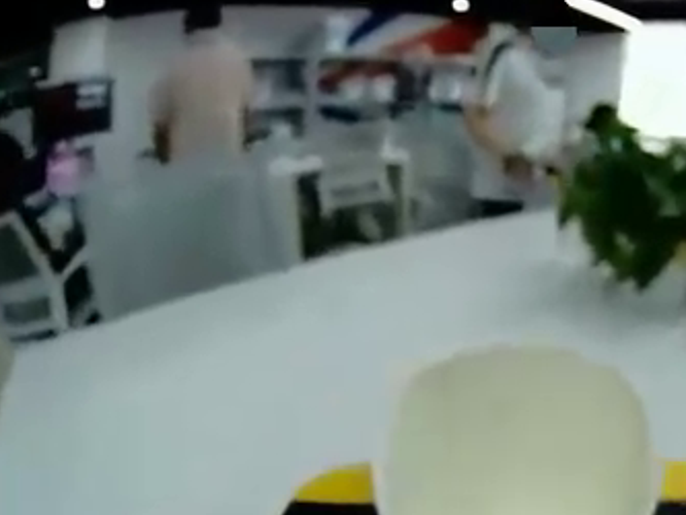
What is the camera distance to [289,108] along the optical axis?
4.929m

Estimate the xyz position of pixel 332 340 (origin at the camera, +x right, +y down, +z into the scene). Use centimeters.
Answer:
(-1.8, 12.3, 65.6)

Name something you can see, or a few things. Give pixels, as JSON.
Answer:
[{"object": "paper cup", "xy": [518, 481]}]

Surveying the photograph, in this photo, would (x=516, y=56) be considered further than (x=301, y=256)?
No

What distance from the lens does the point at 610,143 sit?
595mm

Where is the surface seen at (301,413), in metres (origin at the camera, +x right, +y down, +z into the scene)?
(-0.057, 0.177, 0.496)

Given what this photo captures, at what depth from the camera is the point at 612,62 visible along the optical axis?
16.363ft

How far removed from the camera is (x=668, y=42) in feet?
13.531

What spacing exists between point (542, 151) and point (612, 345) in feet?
3.223

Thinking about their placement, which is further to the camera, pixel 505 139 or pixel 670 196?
pixel 505 139

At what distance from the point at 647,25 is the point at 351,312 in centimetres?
626.5

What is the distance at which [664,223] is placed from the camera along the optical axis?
0.498 metres

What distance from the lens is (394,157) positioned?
2.928 metres

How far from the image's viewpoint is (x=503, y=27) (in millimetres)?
5680

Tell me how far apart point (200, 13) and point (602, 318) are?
7.044 ft

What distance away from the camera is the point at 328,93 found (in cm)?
507.5

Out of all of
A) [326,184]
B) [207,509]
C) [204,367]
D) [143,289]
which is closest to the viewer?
[207,509]

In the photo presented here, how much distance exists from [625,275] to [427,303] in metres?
0.334
